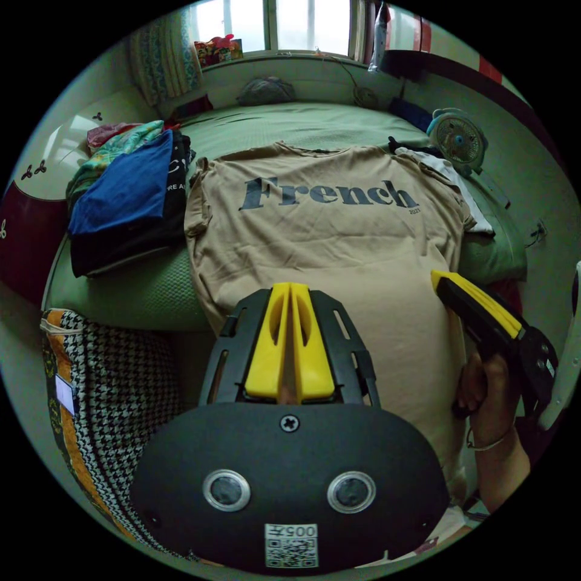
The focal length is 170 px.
How far does the camera sit from the spot at 309,239? about 35.5 centimetres
Not the pixel distance, the real one: how far is the spot at 145,315 from the spot at 292,215? about 45.6 centimetres
Report the depth value at the spot at 244,247. about 35.8 centimetres
what is distance of the spot at 356,152 to the camera about 46.0 centimetres
Distance from camera: which is greater, the spot at 295,146 or the spot at 292,215? the spot at 295,146
camera to the spot at 145,315 distance pls about 34.7 centimetres
How far away from the viewer does the spot at 255,249 sit? about 35.4 centimetres
How far are the spot at 309,239 and the spot at 244,247 from each other? about 14.4 centimetres
